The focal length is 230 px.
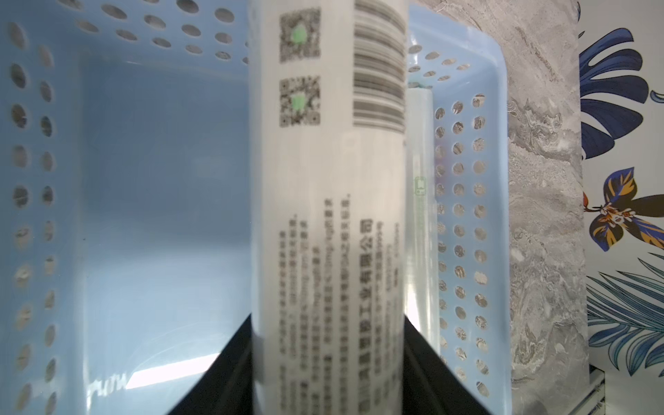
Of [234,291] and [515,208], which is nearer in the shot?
[234,291]

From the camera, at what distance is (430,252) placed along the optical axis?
17.2 cm

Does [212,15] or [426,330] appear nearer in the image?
[212,15]

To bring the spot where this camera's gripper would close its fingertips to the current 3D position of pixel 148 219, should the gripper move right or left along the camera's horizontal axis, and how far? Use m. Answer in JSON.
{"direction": "left", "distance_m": 0.105}

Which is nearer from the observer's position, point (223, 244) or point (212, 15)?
point (212, 15)

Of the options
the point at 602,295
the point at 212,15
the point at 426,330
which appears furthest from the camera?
the point at 602,295

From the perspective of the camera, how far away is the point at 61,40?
11.1cm

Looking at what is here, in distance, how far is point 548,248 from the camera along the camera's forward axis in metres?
0.336

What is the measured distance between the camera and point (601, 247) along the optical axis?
424 mm

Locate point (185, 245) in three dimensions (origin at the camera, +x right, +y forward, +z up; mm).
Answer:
(-88, 144, -29)

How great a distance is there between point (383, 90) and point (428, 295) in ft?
0.517

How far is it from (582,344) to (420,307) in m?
0.435

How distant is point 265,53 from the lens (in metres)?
0.061

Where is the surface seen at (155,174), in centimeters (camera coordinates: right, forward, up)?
(-10.2, 13.7, 1.2)

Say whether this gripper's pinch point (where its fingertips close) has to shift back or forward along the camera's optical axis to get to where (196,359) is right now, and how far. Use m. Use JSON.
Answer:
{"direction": "forward", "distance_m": 0.052}

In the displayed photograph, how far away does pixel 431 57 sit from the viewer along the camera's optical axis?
148 mm

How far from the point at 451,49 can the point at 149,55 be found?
6.93 inches

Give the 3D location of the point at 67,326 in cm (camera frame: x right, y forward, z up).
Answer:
(-13.6, 12.1, -6.4)

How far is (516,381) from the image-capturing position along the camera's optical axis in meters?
0.300

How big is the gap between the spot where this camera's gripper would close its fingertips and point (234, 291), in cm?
8.8

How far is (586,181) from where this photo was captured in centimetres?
43.2

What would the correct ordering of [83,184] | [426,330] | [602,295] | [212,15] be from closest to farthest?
[212,15] → [83,184] → [426,330] → [602,295]

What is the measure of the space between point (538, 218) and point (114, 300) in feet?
1.509

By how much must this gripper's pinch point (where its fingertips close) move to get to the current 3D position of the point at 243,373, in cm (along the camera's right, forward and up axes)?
(-2.4, -2.9, 0.3)

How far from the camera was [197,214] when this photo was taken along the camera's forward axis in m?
0.147

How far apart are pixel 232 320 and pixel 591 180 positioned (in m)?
0.625

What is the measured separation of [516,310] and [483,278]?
21.0cm
